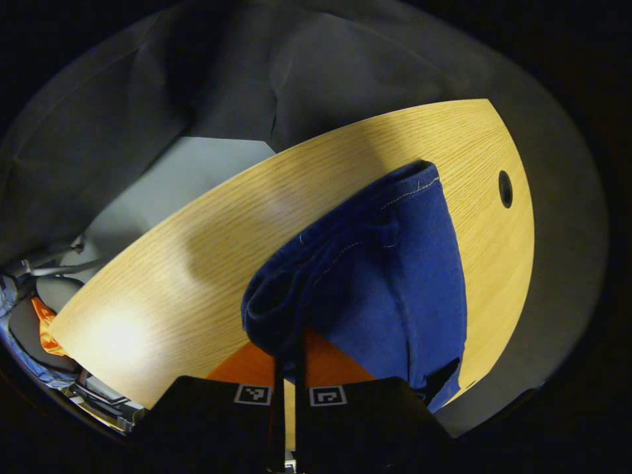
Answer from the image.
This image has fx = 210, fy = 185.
Comparing how far the blue jeans located at 382,276 and the wooden table located at 178,276 are from the camera, the nearer is the wooden table.
Of the pair the surface at 273,259 and the surface at 387,355, the one farther out is the surface at 387,355.
Seen from the camera, the surface at 141,294 lies at a depth of 10.7 cm.
From the viewpoint of this photo, the surface at 305,222 is 12.3 cm away.
When the surface at 108,251 and the surface at 284,193 are compared by distance to the camera, the closer is the surface at 284,193.
From the viewpoint of this photo, the surface at 287,291 is 12.0 cm away.
